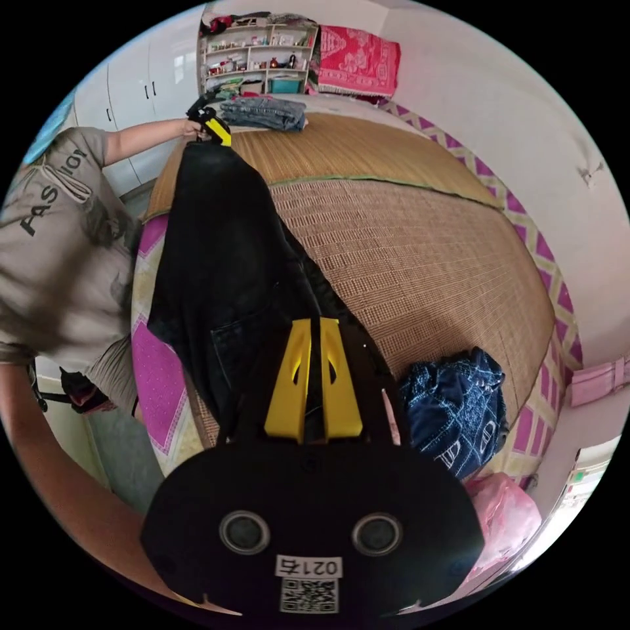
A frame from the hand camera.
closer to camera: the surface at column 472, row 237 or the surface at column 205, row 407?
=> the surface at column 205, row 407
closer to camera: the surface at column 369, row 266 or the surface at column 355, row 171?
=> the surface at column 369, row 266
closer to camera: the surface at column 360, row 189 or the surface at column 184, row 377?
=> the surface at column 184, row 377
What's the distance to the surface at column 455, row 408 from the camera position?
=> 28.9 cm
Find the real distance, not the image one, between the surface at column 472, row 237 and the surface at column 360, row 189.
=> 52.8 cm
